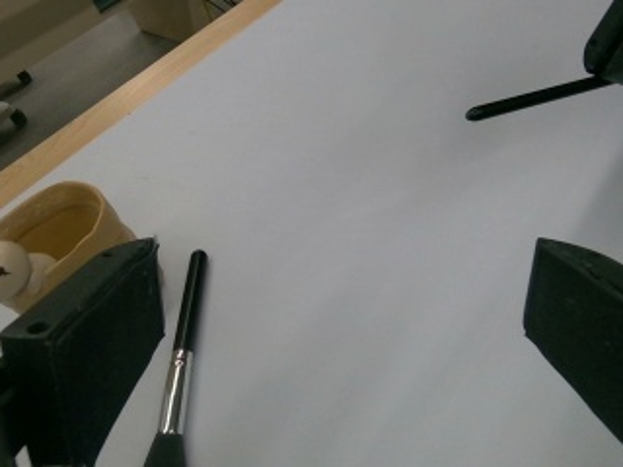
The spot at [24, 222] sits 24.4 centimetres from the camera.
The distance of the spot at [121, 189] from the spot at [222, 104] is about 12.7 centimetres.
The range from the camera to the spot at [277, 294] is 26.7 centimetres.
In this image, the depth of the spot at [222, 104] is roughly 40.6 centimetres.
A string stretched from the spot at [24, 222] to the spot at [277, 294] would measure 15.7 centimetres.
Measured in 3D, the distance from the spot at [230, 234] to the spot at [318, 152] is 9.8 centimetres.
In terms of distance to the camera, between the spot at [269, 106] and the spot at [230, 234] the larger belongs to the spot at [269, 106].
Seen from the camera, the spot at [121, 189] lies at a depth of 35.6 centimetres.
